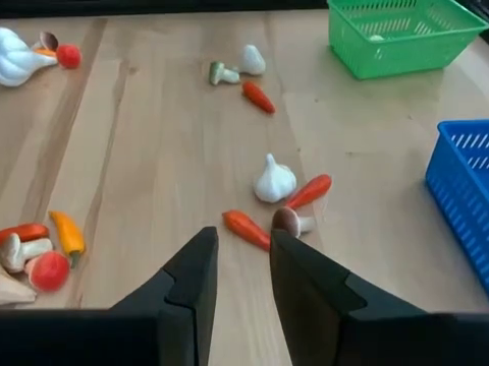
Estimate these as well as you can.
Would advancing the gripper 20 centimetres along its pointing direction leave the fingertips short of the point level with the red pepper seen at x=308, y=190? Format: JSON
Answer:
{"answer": false}
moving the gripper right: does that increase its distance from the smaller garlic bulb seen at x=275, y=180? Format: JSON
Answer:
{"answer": false}
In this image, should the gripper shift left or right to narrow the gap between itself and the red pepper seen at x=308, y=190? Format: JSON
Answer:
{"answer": "right"}
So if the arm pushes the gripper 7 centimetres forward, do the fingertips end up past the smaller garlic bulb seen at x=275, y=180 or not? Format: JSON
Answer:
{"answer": false}
